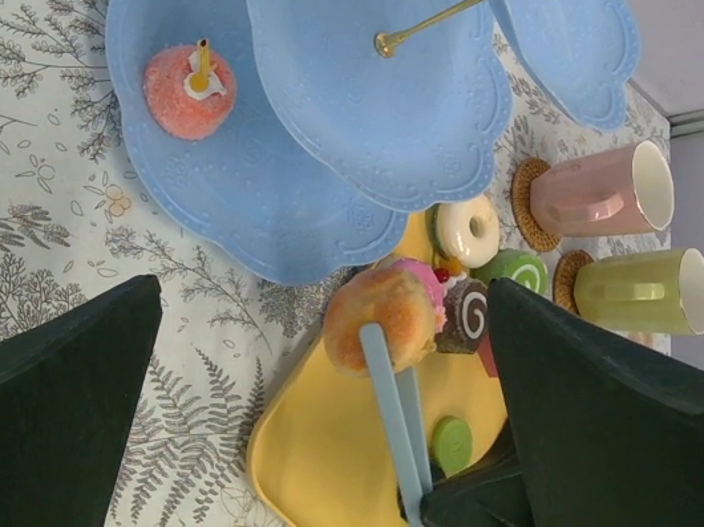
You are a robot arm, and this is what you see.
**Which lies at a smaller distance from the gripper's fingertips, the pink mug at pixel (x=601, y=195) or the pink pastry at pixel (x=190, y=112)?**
pink pastry

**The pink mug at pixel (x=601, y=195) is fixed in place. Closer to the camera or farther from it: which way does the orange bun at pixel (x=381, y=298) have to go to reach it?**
farther

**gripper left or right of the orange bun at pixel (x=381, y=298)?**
left

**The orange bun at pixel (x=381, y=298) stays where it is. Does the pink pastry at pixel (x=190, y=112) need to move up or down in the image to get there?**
down

